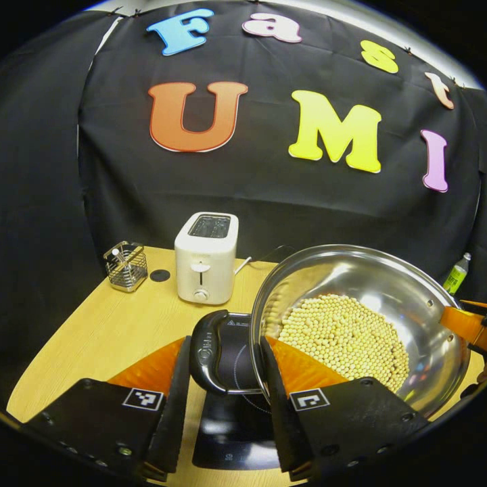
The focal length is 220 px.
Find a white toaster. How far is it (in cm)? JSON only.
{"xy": [205, 241], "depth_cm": 41.6}
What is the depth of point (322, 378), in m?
0.080
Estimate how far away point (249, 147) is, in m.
0.611
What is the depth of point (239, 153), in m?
0.621
